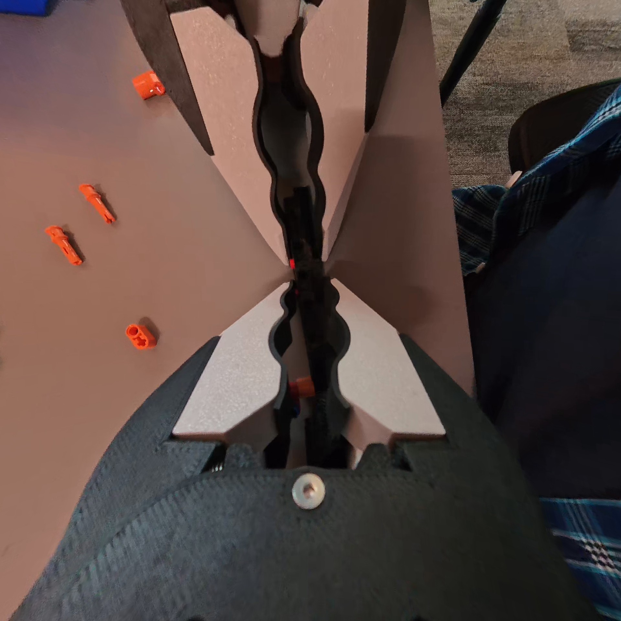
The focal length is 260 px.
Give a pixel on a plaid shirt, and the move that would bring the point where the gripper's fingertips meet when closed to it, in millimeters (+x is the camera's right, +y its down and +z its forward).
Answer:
(537,208), offset (145, -50, 15)

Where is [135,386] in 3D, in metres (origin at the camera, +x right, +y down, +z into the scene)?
(-0.097, 0.042, 0.145)

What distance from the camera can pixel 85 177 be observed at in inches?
6.24

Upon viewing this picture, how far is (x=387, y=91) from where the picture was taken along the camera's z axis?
17.4 centimetres

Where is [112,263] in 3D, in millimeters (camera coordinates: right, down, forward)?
(-116, -27, 153)

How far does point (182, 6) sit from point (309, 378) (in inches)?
6.10

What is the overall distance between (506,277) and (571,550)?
0.397ft

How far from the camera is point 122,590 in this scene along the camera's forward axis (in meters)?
0.038

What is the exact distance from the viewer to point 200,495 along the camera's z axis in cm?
4.9

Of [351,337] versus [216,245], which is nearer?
[351,337]

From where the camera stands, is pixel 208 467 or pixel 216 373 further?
pixel 216 373

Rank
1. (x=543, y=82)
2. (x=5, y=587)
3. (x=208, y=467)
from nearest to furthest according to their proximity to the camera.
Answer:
(x=208, y=467), (x=5, y=587), (x=543, y=82)

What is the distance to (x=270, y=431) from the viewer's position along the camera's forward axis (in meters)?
0.073

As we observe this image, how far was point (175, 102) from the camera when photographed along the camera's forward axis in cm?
9.8

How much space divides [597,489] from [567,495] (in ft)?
0.040

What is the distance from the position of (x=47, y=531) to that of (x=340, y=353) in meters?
0.178

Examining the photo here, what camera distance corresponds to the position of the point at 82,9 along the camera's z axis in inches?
6.78

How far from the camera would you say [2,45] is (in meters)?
0.167
